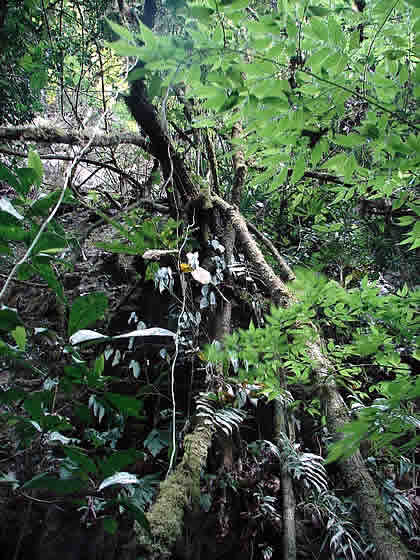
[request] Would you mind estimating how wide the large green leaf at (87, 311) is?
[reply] 0.11m
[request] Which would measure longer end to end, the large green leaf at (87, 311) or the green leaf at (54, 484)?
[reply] the green leaf
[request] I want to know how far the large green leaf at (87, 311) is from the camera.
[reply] 1.38m
